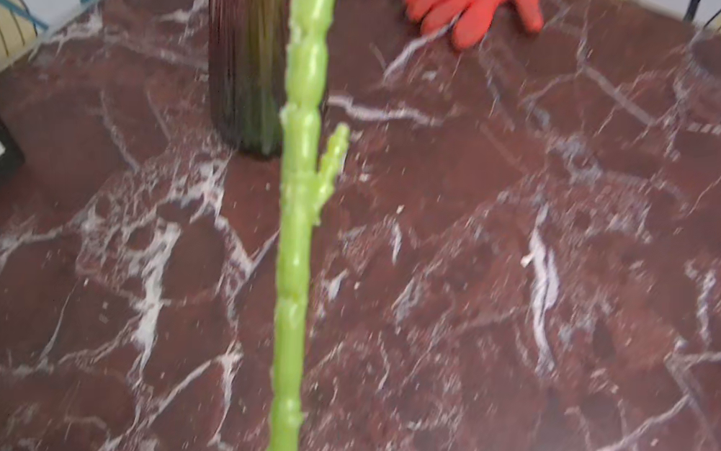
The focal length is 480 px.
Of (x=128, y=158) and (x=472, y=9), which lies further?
(x=472, y=9)

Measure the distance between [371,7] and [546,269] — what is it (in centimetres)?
31.9

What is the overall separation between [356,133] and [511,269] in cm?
16.8

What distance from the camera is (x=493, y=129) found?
1.535ft

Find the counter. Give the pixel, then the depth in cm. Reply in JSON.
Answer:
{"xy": [561, 302], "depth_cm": 38.9}

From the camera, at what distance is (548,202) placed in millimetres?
434

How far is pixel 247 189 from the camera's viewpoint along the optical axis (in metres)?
0.402

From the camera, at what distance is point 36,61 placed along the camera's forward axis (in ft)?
1.467

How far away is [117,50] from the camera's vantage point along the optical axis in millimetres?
468

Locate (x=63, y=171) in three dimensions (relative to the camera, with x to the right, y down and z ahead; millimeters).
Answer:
(-262, -44, 387)

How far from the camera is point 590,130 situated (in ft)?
1.572

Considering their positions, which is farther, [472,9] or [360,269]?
[472,9]

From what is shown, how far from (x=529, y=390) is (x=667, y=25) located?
1.389ft

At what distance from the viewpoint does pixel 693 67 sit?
0.536 m

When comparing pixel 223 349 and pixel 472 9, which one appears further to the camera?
pixel 472 9

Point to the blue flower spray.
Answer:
(298, 197)

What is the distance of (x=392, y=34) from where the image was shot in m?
0.520

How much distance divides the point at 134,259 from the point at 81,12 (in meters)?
0.314

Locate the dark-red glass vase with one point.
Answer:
(251, 24)

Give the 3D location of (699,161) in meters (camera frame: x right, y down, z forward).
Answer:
(0.285, -0.053, 0.474)
